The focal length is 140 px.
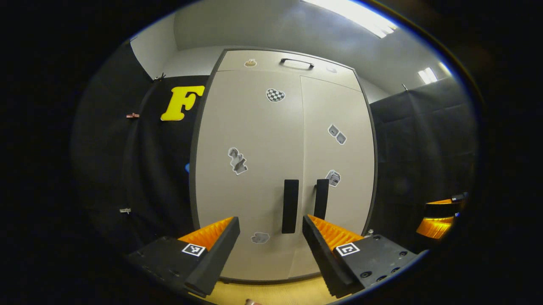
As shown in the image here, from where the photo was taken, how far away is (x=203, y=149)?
0.928ft

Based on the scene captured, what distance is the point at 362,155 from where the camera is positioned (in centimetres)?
32.4

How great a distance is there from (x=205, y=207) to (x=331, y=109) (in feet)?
1.421

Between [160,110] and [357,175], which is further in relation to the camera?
[160,110]

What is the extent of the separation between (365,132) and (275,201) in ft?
1.125

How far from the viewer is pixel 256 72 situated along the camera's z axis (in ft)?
1.088

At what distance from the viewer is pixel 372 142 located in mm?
332

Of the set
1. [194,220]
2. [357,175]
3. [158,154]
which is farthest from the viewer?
[158,154]

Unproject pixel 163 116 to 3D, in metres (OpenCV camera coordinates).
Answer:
(-0.708, -0.296, 0.650)

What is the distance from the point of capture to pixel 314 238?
0.314 feet

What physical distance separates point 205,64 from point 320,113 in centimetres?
110.6

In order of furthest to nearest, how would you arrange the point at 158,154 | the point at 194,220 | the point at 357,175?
1. the point at 158,154
2. the point at 357,175
3. the point at 194,220

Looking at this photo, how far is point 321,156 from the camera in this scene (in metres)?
0.310

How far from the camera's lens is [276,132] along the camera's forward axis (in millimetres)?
306

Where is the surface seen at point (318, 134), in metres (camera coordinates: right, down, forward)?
(0.117, -0.062, 0.317)

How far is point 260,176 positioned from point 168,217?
808 mm

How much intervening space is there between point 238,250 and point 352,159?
0.409 meters

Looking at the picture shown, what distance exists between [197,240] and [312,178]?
10.71 inches

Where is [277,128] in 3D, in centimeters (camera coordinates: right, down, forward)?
(1.5, -7.2, 30.8)

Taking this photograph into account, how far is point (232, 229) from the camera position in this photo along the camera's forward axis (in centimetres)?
11.6

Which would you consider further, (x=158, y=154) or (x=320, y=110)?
(x=158, y=154)

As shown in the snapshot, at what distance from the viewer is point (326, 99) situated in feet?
1.103

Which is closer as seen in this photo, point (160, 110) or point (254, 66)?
point (254, 66)
